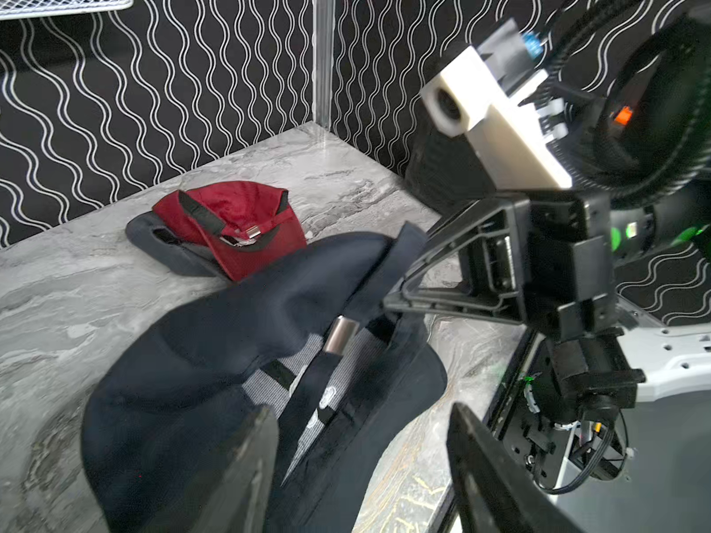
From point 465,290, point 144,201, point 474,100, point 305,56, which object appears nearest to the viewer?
point 474,100

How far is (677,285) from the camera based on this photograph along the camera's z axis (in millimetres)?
492

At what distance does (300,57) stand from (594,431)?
874 mm

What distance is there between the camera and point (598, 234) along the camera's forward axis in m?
0.143

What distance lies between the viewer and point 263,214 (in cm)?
54.2

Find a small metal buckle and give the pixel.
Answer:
(341, 334)

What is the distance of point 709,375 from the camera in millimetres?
287

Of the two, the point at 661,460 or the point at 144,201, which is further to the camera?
the point at 144,201

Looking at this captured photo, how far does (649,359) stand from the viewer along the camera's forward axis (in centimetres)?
30.5

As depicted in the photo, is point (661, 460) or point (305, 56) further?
point (305, 56)

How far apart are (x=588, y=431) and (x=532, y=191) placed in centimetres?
37.1

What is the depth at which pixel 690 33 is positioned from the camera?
0.126m

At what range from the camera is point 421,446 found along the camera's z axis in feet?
1.267

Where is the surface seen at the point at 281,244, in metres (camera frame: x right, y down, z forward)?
(-0.127, -0.037, 0.512)

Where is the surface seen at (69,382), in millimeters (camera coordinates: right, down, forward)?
(-354, 134, 386)

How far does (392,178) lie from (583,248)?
606mm

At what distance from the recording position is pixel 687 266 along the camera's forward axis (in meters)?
0.470

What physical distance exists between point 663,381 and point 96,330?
2.237 feet
